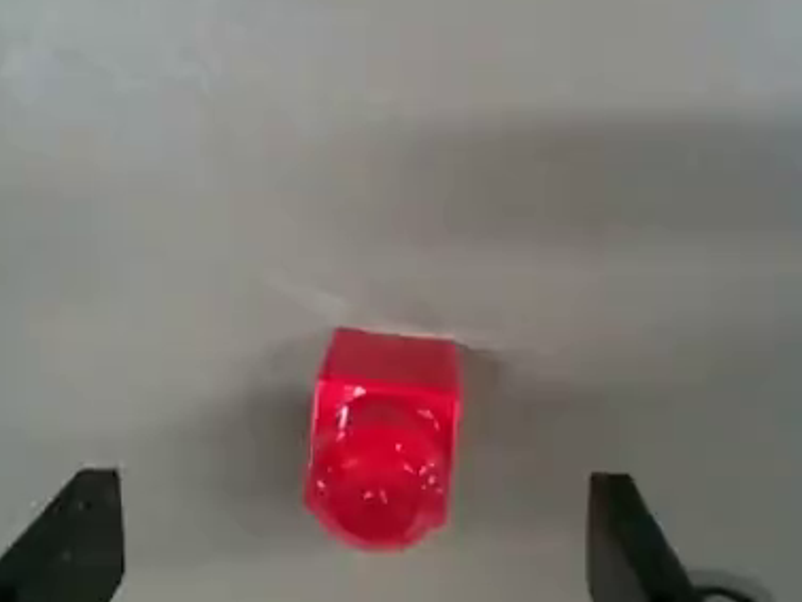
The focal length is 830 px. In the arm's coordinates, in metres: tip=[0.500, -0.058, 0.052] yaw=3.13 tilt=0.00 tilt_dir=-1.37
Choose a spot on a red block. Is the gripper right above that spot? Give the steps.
Red block: pixel (386, 435)
Spot straight below the gripper: (361, 477)
Error right in the picture ~ 0.004 m
Error up in the picture ~ 0.007 m
Picture right, in the arm's axes = (cos(yaw), sin(yaw)) = (cos(3.13), sin(3.13)) = (-1.000, 0.012)
Picture up, in the arm's axes = (-sin(yaw), cos(yaw)) = (-0.012, -1.000)
Move = error right * picture right + error up * picture up = 0.004 * (-1.000, 0.012) + 0.007 * (-0.012, -1.000) = (-0.004, -0.007) m
Target = tip + move = (0.500, -0.058) + (-0.004, -0.007) = (0.496, -0.065) m
Distance to move = sqrt((-0.004)**2 + (-0.007)**2) = 0.008 m
Lined up (within 0.02 m)? 0.008 < 0.02, so yes
